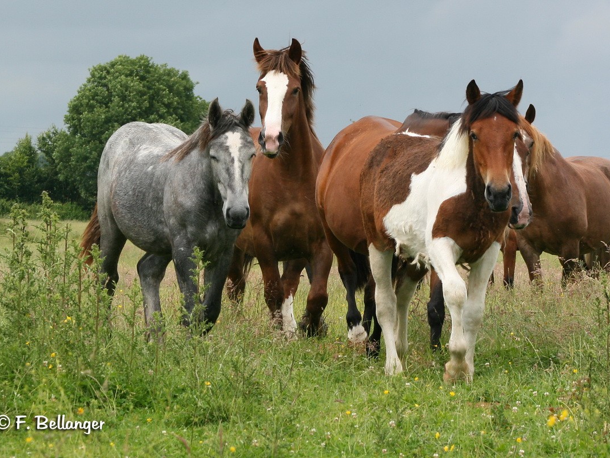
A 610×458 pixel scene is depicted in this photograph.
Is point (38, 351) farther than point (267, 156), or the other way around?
point (267, 156)

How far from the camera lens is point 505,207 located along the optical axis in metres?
8.93

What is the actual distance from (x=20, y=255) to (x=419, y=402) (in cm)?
289

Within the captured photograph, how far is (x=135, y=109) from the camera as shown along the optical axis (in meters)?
77.8

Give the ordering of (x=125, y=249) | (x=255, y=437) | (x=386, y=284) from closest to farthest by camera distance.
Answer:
(x=255, y=437), (x=386, y=284), (x=125, y=249)

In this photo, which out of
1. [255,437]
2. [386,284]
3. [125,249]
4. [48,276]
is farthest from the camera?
[125,249]

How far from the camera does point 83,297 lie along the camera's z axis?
33.3 ft

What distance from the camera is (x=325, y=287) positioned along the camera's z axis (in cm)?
1379

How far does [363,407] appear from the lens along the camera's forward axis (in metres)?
8.72

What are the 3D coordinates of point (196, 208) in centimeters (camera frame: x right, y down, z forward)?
(-89, -17, 1172)

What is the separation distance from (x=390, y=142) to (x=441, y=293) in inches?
53.3

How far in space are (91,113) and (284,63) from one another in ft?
218

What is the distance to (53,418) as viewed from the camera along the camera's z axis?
7.46 metres

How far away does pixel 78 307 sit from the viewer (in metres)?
8.91

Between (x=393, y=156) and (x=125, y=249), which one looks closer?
(x=393, y=156)

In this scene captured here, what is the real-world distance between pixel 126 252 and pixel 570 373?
33.9 m

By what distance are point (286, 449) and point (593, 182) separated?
12.2m

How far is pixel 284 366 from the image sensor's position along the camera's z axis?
992cm

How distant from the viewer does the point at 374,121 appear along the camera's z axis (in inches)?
594

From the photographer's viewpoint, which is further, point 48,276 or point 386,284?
point 386,284

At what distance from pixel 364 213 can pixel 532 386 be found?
2.49 m

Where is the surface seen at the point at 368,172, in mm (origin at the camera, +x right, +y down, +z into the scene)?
(531, -476, 11833)

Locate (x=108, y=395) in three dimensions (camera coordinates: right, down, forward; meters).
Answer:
(-1.10, 0.94, 7.97)
